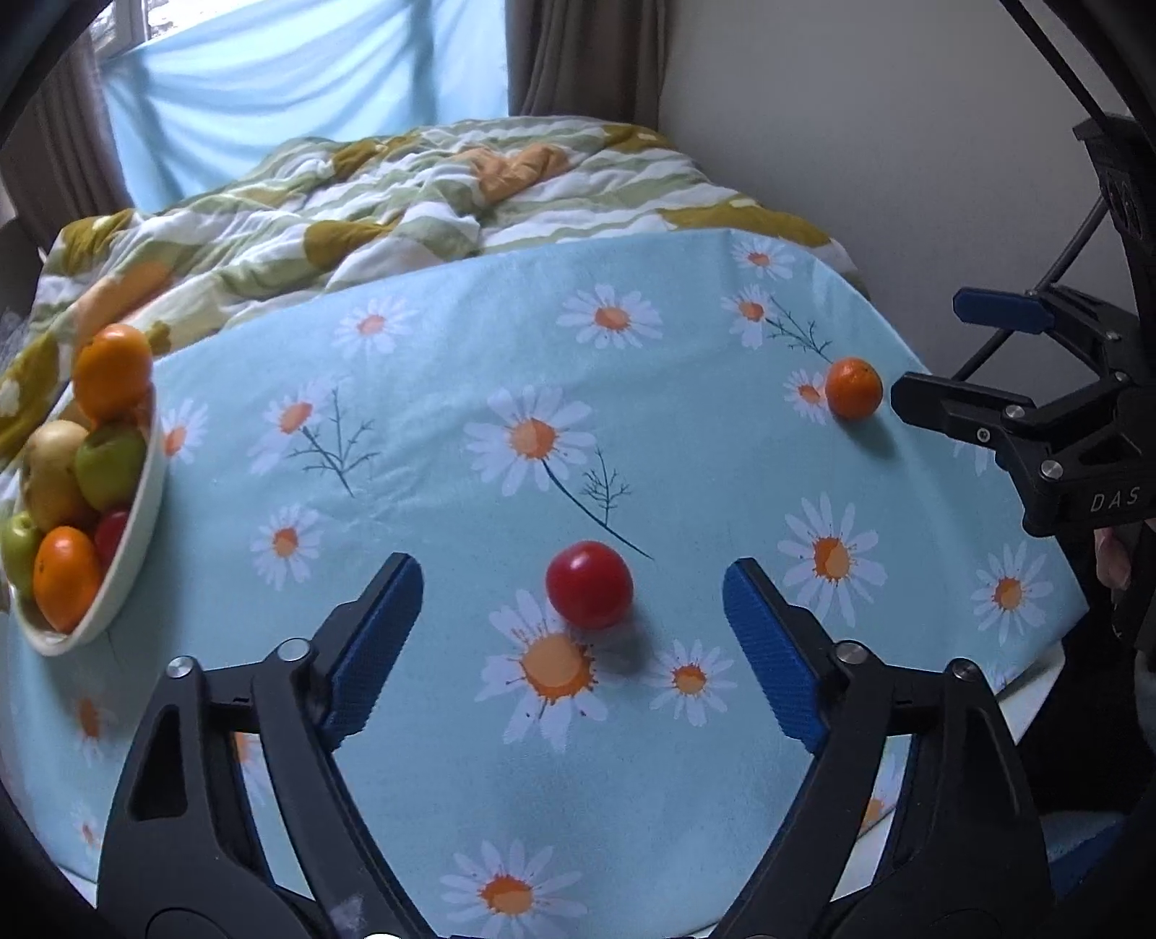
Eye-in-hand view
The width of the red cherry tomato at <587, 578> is 3.0 cm.
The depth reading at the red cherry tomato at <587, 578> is 14.8 cm.
